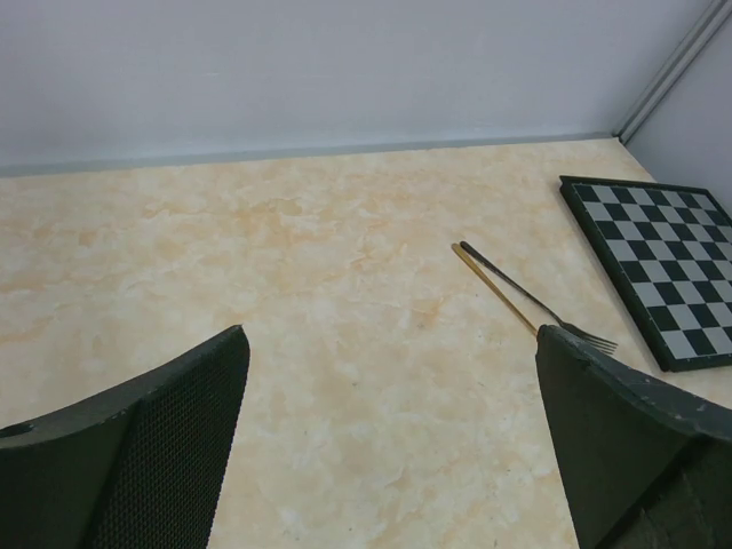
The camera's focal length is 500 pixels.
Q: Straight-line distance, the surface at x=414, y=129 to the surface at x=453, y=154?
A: 0.067m
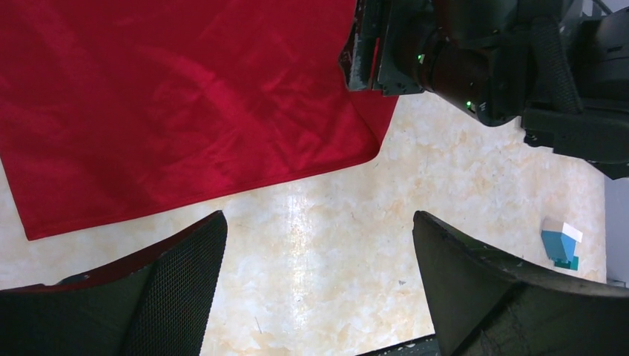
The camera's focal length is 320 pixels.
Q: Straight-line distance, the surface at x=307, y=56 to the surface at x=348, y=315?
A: 0.305m
